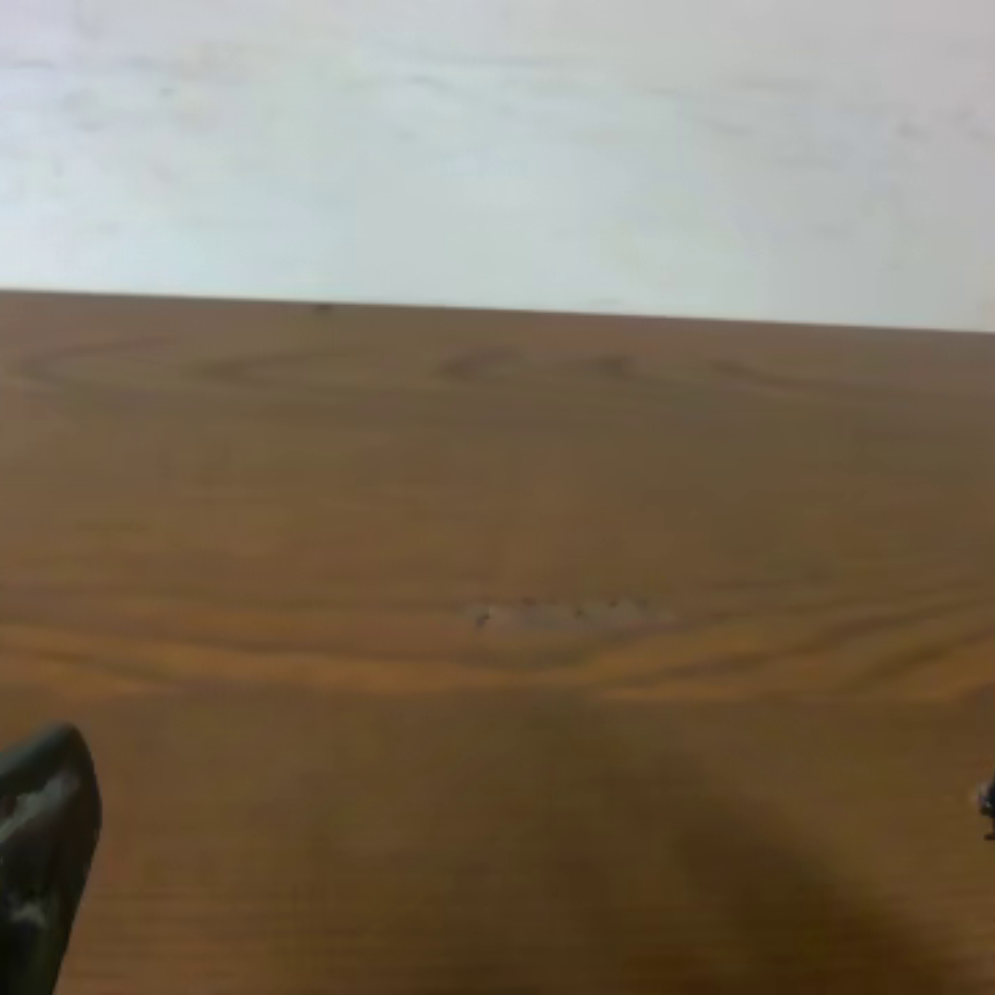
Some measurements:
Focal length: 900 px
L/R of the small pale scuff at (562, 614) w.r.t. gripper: Right
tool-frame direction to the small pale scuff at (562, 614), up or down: Down
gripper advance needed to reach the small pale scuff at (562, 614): 22.9 cm
